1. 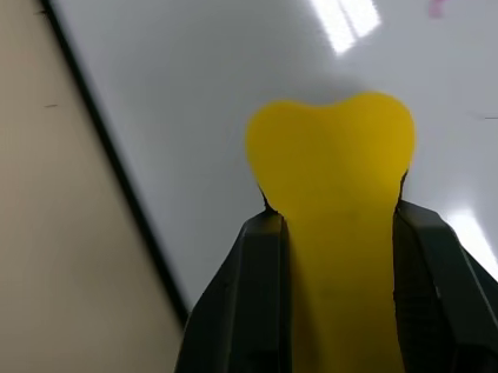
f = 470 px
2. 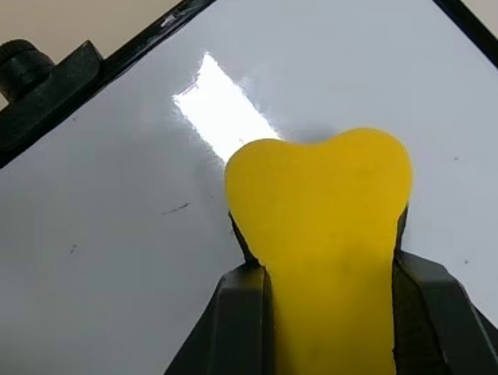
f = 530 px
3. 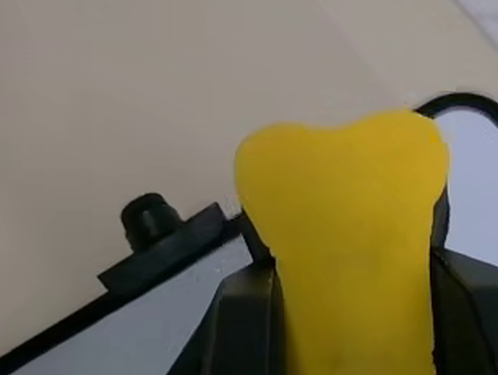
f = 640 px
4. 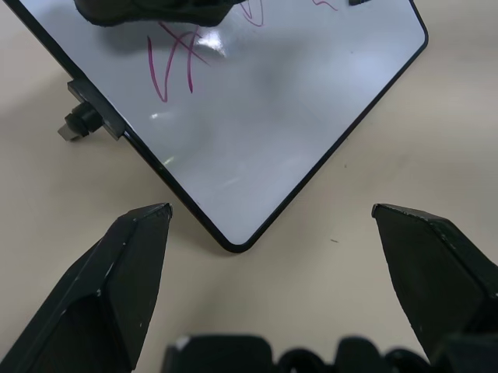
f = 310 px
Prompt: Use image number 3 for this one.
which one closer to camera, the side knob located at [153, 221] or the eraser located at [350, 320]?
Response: the eraser

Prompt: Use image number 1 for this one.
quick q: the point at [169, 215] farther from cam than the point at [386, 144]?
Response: yes

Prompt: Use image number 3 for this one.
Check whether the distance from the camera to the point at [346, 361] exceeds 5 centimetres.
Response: yes

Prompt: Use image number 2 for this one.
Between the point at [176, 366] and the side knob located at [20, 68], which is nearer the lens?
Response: the point at [176, 366]

